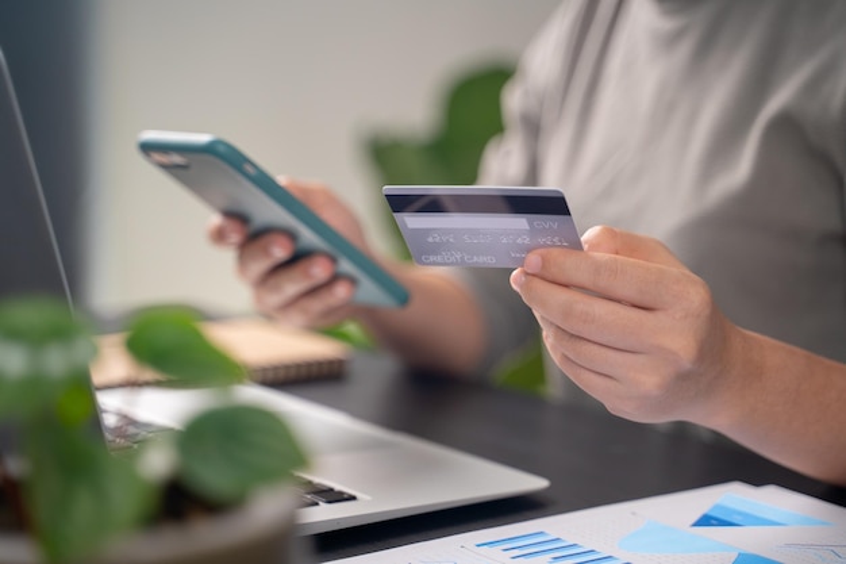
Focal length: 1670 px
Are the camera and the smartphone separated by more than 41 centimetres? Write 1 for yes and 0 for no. 1
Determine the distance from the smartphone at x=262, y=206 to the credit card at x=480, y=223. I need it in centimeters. Somewhere around 20.1 centimetres.
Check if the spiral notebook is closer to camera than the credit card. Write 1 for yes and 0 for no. 0
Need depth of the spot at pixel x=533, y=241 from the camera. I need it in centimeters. Somewhere near 72.5 centimetres.
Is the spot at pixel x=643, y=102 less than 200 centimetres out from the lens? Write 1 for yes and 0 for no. 1
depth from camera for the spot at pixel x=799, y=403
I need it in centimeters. The spot at pixel x=799, y=403 sits about 80.3 centimetres away.
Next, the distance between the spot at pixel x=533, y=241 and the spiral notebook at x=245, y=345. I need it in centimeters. approx 41.3 centimetres
